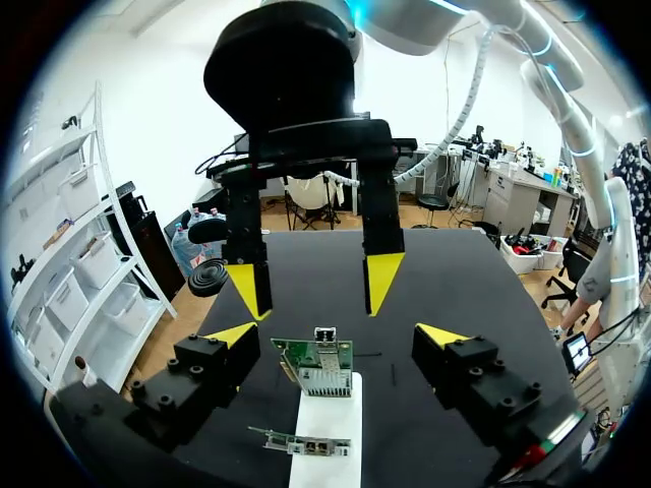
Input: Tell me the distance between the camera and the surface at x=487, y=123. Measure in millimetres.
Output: Roughly 2027 millimetres from the viewpoint.
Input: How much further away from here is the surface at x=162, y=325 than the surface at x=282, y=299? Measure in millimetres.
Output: It's 768 millimetres farther away.
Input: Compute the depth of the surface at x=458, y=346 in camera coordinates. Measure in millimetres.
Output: 69 millimetres from the camera.
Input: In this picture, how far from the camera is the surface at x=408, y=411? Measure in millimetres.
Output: The depth is 204 millimetres.
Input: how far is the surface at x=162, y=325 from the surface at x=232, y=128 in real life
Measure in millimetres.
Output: They're about 2743 millimetres apart.
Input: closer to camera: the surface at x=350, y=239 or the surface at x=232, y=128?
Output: The surface at x=350, y=239, by the look of it.
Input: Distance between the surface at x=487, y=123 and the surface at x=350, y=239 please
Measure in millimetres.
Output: The distance is about 3076 millimetres.
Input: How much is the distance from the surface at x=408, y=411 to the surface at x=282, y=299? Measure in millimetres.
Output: 295 millimetres or so.
